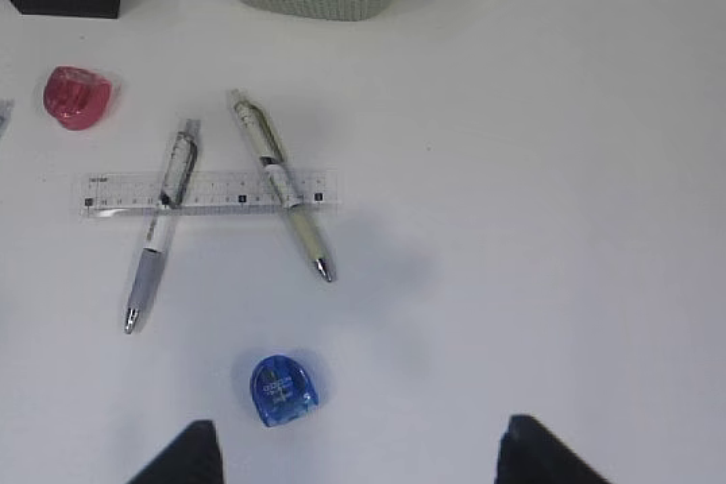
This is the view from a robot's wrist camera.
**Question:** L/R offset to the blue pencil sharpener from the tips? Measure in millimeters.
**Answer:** Close to 39 mm left.

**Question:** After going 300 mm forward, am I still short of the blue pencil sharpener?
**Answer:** No

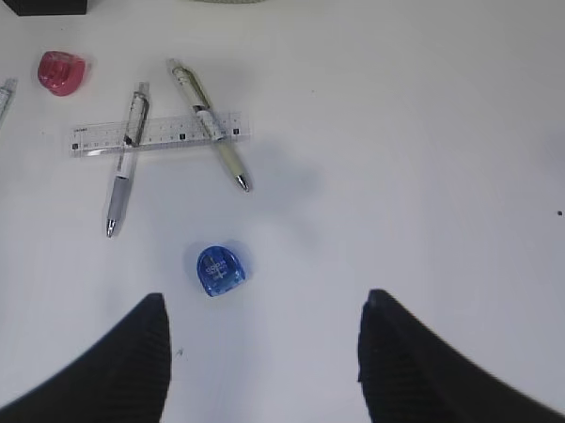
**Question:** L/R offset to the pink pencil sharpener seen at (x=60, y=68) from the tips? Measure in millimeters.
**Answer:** Close to 181 mm left.

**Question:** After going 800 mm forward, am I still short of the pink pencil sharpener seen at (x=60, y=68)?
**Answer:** No

